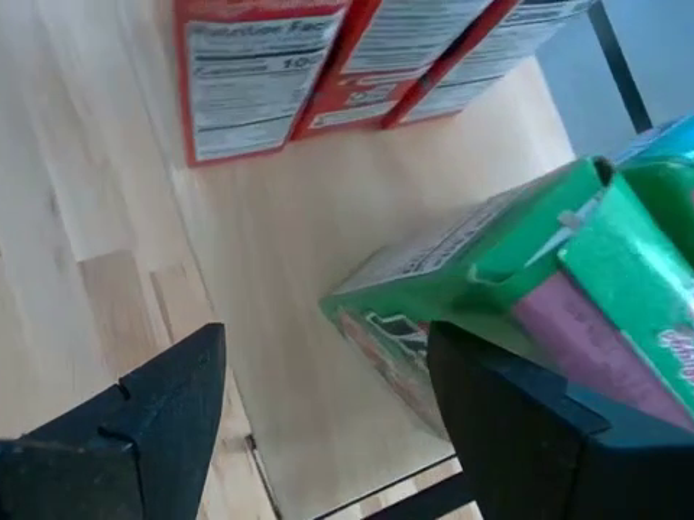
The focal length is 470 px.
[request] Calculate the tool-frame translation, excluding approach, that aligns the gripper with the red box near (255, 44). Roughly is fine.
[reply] The gripper should go 2 cm left and 7 cm up.
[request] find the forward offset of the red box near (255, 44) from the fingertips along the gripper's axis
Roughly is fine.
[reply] 3 cm from the fingertips.
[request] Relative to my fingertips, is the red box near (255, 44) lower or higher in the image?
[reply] In the image, the red box near (255, 44) appears higher than the fingertips.
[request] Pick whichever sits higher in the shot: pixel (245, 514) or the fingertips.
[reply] In the shot, the fingertips appear higher than pixel (245, 514).
